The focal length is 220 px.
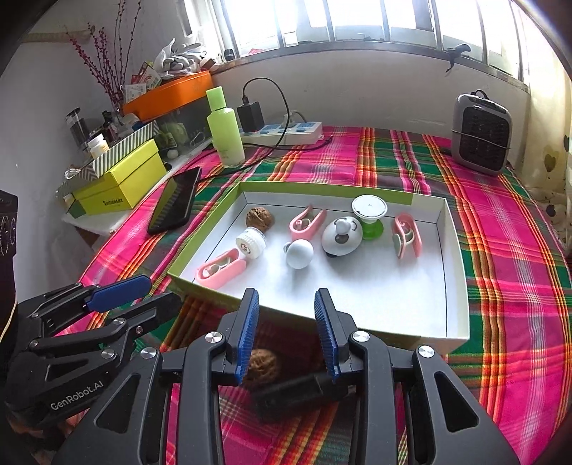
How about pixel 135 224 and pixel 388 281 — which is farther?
pixel 135 224

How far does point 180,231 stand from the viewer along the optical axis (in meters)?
0.278

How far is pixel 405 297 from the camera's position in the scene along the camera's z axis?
0.157 metres

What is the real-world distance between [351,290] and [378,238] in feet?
0.215

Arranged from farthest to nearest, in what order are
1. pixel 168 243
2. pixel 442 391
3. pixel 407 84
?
1. pixel 407 84
2. pixel 168 243
3. pixel 442 391

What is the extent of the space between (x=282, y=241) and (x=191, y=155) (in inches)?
17.33

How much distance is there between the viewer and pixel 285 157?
368 millimetres

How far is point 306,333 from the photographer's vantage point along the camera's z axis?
153mm

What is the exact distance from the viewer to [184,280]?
168 millimetres

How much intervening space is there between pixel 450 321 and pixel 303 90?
591 mm

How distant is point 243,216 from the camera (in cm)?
26.8

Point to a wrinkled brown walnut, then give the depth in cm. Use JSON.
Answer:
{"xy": [262, 362], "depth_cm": 12.3}

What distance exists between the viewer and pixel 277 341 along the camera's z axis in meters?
0.156

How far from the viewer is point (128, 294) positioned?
0.448 feet

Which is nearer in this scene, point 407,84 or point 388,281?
point 388,281

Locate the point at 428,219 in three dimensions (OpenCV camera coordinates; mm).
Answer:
(156, -22, 201)

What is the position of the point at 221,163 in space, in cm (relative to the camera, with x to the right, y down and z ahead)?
(-12.6, -15.5, 41.6)

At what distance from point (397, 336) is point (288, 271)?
0.114m
